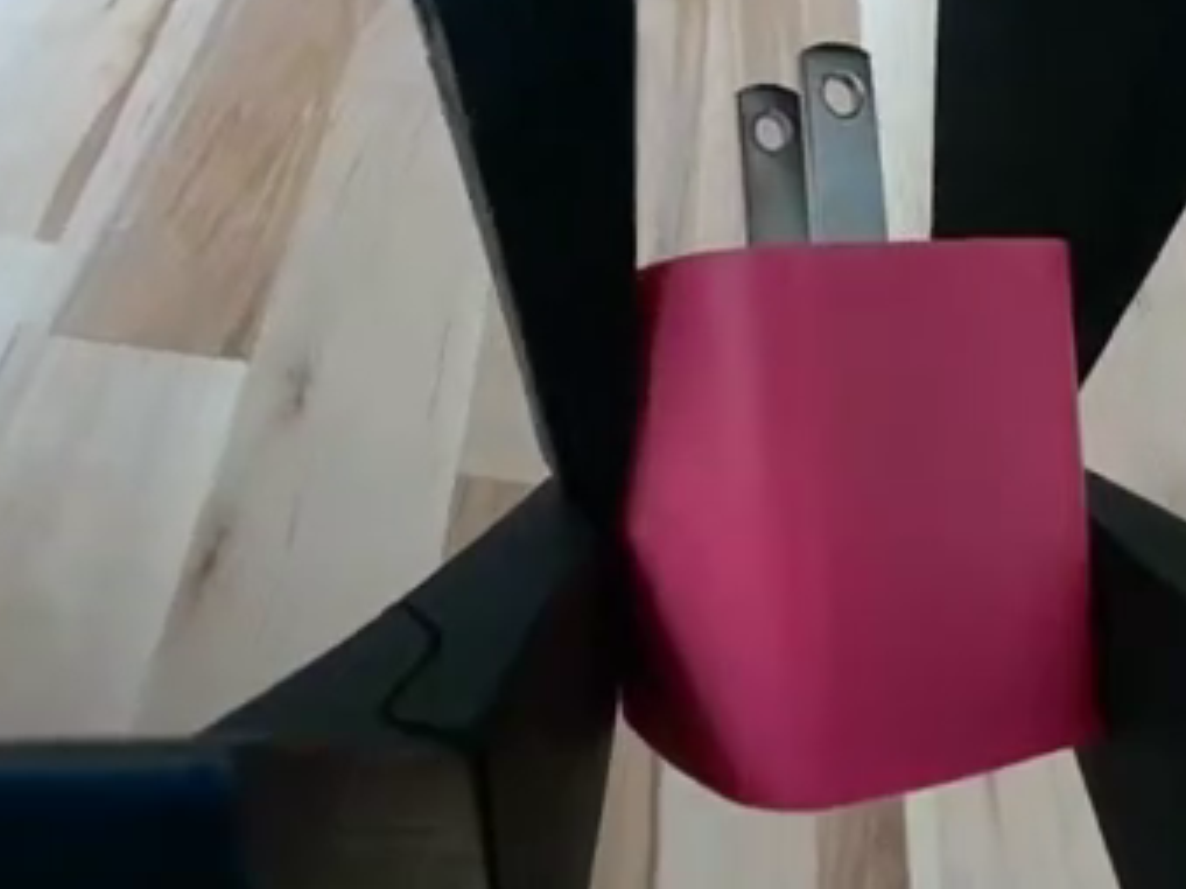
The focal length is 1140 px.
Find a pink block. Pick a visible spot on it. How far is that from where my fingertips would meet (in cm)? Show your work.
Where the fingertips would meet: at (832, 533), depth ≈ 11.0 cm
Pink block: at (855, 498), depth ≈ 7.9 cm
Ahead = object depth - fingertip depth = 7.9 - 11.0 = -3.1 cm
Right of the fingertips ≈ -0.1 cm
Down from the fingertips ≈ -0.8 cm
Distance = √(ahead² + right² + down²) = √((-3.1)² + (-0.1)² + (-0.8)²) = 3.2 cm
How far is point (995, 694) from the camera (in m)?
0.081
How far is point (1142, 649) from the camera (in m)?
0.081
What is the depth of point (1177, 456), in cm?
27.4
